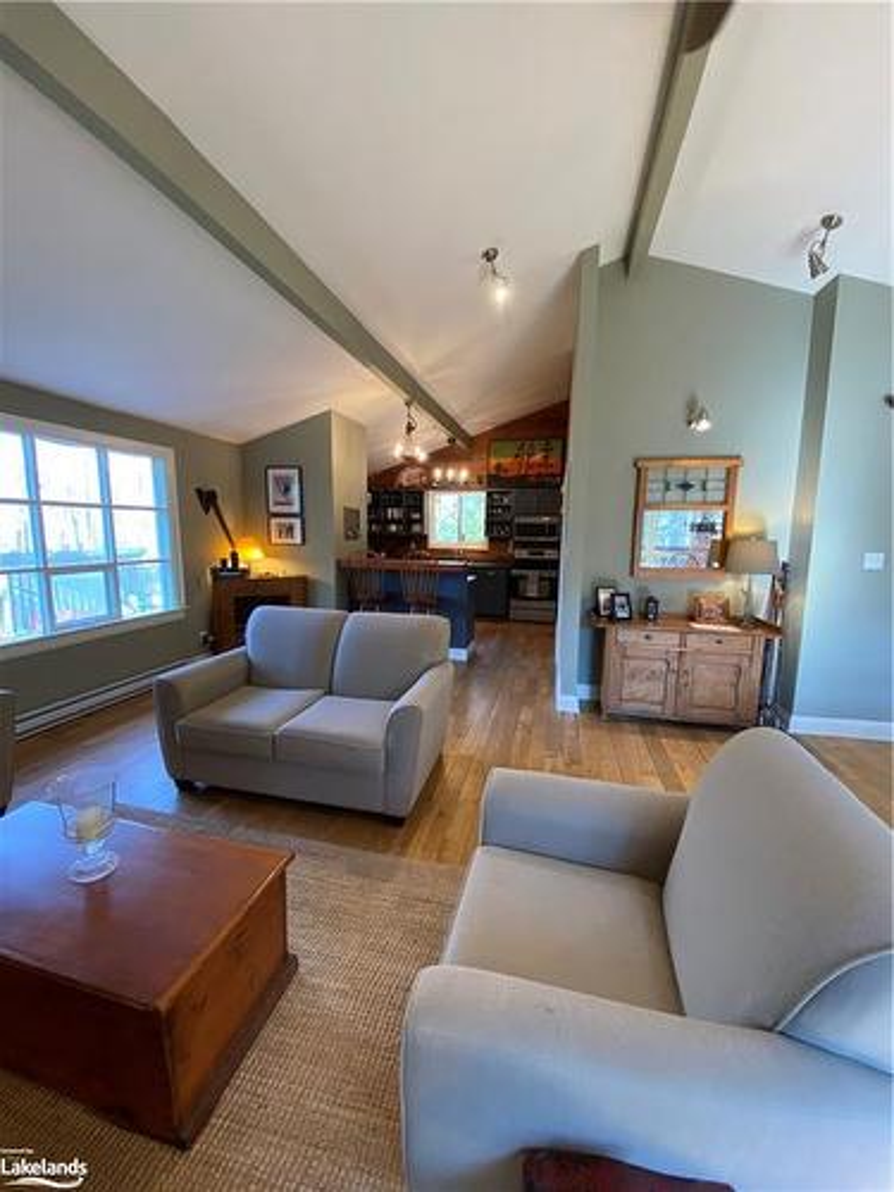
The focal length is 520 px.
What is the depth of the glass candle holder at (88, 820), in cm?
146.8
